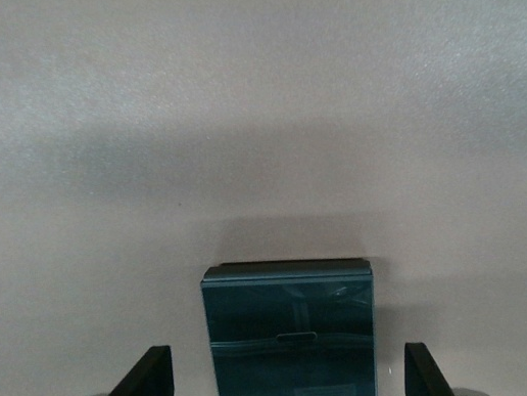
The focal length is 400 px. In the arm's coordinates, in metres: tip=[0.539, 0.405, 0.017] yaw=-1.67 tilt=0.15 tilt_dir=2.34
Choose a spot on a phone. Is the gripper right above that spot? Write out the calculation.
Phone: at (289, 349)
Spot straight below the gripper: (289, 348)
Gap right in the image ≈ 0.000 m
Gap up in the image ≈ -0.001 m
Image right, in the arm's axes = (cos(yaw), sin(yaw)) = (cos(-1.67), sin(-1.67)) = (-0.099, -0.995)
Image up, in the arm's axes = (-sin(yaw), cos(yaw)) = (0.995, -0.099)
Move = gap right · image right + gap up · image up = 0.000 · (-0.099, -0.995) + (-0.001) · (0.995, -0.099) = (-0.001, 0.000) m
Goal = tip + move = (0.539, 0.405) + (-0.001, 0.000) = (0.538, 0.405) m
Length of the move = √((-0.001)² + 0.000²) = 0.001 m
Lined up (within 0.02 m)? 0.001 < 0.02, so yes
